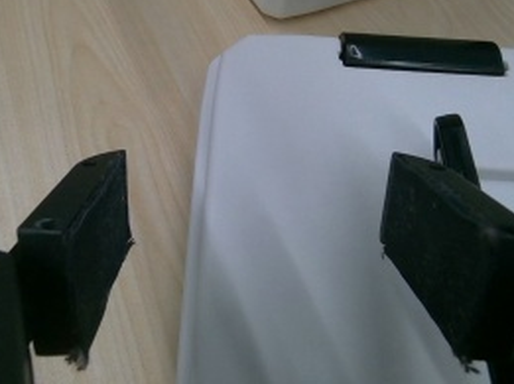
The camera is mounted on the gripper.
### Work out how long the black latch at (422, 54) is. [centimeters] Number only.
6.9

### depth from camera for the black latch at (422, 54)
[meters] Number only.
0.178

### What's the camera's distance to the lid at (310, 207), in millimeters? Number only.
148

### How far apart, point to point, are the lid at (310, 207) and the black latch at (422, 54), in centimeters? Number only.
8.6

